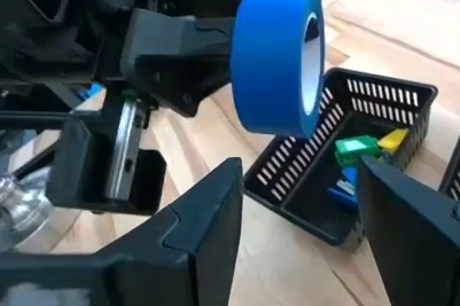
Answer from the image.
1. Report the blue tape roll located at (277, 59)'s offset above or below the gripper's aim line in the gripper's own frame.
Move 28 millimetres up.
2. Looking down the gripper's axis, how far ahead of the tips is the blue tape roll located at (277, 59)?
It's 32 millimetres.
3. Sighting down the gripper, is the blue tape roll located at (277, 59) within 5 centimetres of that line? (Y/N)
Y.
